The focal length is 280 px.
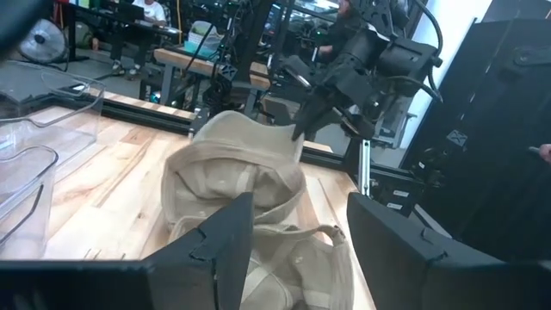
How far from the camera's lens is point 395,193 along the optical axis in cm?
77.5

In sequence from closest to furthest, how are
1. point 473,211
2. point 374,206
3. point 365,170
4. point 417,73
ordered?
point 374,206
point 417,73
point 365,170
point 473,211

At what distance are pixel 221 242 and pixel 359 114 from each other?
15.66 inches

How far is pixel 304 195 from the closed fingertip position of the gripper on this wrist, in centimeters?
46.3

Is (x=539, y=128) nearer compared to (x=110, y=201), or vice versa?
(x=110, y=201)

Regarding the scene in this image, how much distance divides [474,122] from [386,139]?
0.762m

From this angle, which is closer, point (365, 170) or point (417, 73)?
point (417, 73)

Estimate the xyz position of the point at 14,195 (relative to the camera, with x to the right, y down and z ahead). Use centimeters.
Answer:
(-20.9, 3.0, 21.9)

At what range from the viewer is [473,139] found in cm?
218.0

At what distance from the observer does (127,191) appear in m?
0.422

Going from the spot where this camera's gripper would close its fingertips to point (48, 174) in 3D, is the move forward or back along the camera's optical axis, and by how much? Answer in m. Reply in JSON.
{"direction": "forward", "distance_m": 0.145}

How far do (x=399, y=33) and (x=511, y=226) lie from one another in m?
2.039

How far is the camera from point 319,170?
71.5cm

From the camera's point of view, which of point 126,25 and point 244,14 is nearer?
point 244,14

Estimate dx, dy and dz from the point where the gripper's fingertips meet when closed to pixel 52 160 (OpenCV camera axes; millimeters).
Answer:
(-232, -16, 161)

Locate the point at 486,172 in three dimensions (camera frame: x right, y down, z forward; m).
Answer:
(1.543, 0.111, 2.031)

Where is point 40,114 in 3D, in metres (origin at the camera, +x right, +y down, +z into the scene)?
(-0.482, -0.087, 0.561)

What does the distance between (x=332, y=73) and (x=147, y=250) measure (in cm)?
34.2

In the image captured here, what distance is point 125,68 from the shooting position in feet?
12.437

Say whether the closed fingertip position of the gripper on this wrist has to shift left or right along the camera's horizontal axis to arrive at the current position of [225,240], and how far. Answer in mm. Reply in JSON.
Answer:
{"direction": "left", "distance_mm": 23}

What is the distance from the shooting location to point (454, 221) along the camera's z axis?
88.13 inches

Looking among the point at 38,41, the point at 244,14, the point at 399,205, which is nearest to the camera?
the point at 244,14

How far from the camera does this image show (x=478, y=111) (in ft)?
7.102

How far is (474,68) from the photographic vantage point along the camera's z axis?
7.439 feet

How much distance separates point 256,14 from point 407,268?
0.603 metres

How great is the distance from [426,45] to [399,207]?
0.519 m

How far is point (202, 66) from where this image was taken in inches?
69.19
